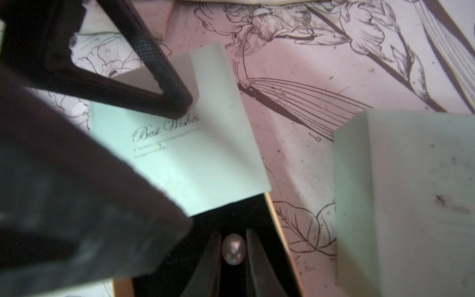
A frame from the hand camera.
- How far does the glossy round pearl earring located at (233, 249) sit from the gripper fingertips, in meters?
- About 0.013 m from the glossy round pearl earring located at (233, 249).
